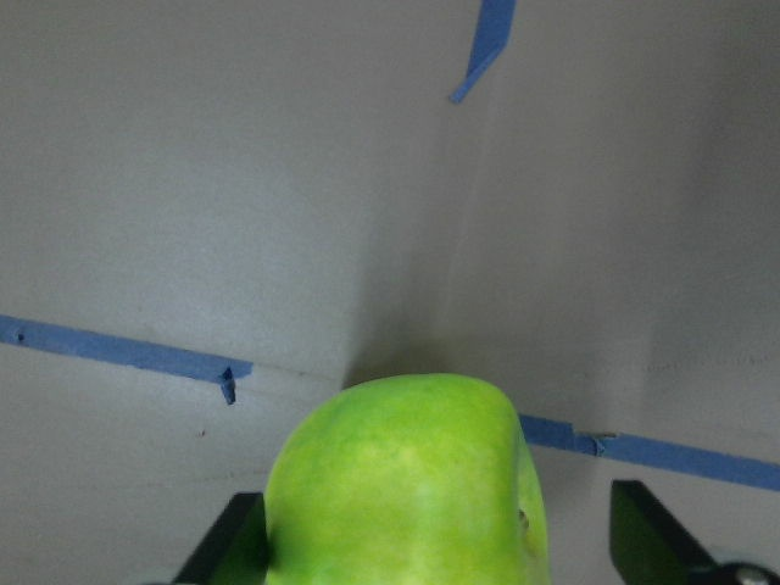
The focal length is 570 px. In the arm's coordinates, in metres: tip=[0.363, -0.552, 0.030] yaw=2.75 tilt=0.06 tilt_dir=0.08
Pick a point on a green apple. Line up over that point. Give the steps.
Green apple: pixel (405, 482)
Spot straight below the gripper: (434, 496)
Offset right in the image ≈ -0.008 m
Offset up in the image ≈ 0.013 m
Image right, in the arm's axes = (cos(yaw), sin(yaw)) = (cos(2.75), sin(2.75)) = (-0.924, 0.382)
Image up, in the arm's axes = (-sin(yaw), cos(yaw)) = (-0.382, -0.924)
Move = offset right × image right + offset up × image up = -0.008 × (-0.924, 0.382) + 0.013 × (-0.382, -0.924) = (0.002, -0.015) m
Goal = tip + move = (0.363, -0.552) + (0.002, -0.015) = (0.365, -0.567) m
Distance to move = √(0.002² + (-0.015)²) = 0.015 m
Lined up before moving (within 0.02 m)? 0.015 < 0.02, so yes
